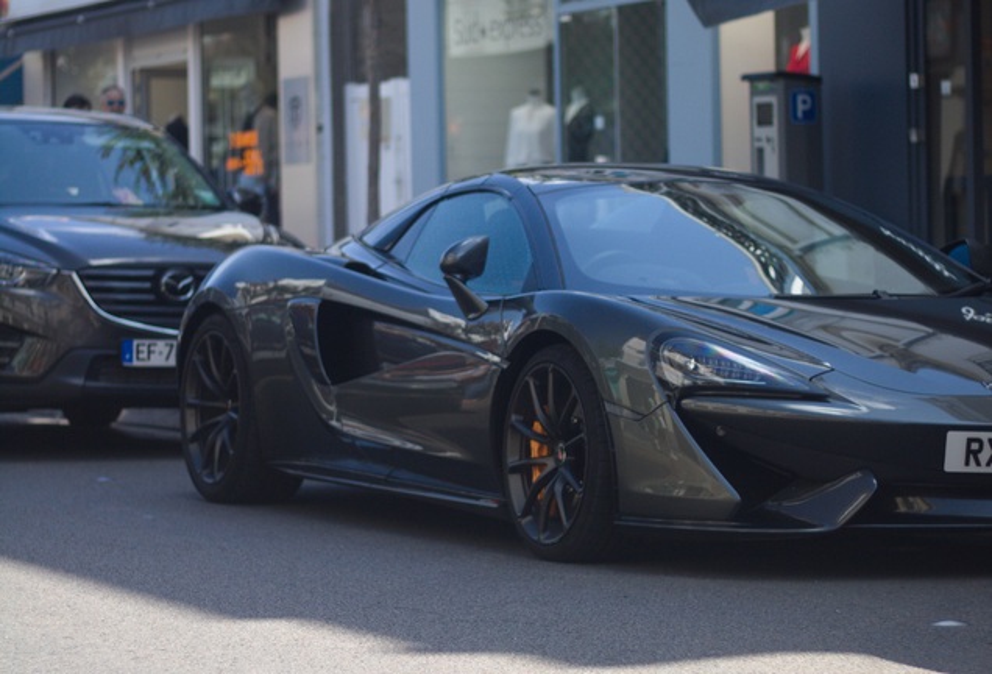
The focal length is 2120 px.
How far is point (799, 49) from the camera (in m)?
15.367
